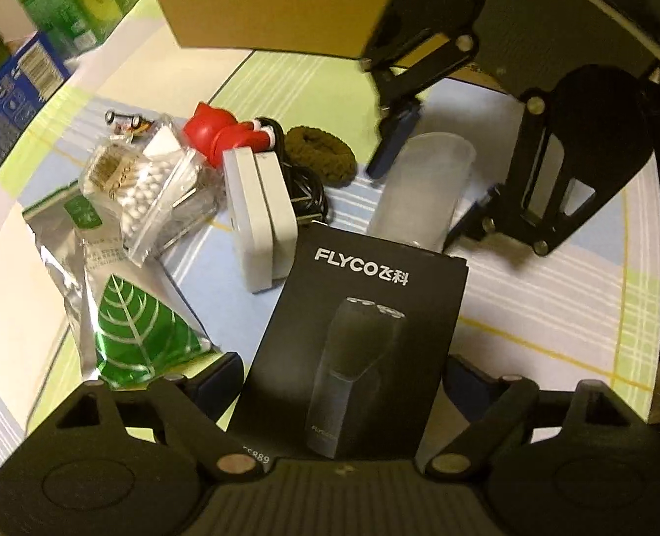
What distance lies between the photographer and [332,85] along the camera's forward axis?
277 mm

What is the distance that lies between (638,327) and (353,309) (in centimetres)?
20.2

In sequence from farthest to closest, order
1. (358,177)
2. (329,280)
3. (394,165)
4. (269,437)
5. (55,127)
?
(55,127) → (358,177) → (394,165) → (329,280) → (269,437)

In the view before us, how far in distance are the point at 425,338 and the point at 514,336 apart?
0.274ft

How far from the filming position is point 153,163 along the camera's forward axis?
0.200 m

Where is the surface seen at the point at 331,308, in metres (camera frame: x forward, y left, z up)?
(0.150, -0.001, -0.017)

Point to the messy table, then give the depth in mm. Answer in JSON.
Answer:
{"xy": [575, 313], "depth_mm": 189}

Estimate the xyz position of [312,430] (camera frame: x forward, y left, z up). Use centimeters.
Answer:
(13.2, 0.7, -6.2)

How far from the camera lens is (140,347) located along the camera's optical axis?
0.182 meters

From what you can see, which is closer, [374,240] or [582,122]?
[582,122]

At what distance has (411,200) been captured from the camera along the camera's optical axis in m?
0.190

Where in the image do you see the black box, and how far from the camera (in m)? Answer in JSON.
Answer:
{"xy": [354, 333], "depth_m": 0.143}

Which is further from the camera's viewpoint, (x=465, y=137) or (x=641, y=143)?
(x=465, y=137)

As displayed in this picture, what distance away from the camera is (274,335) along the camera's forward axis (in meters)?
0.149

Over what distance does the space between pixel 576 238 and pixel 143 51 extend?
0.475 metres

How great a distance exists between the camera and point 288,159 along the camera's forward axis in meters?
0.219

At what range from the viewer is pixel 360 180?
23.6 cm

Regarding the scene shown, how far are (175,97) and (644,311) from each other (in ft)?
1.390

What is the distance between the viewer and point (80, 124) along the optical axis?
0.992 ft
